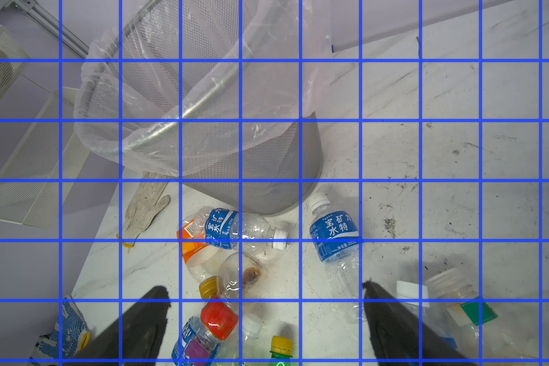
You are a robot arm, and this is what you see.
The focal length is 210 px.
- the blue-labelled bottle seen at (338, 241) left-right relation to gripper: Right
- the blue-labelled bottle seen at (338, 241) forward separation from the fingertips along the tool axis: 14.2 centimeters
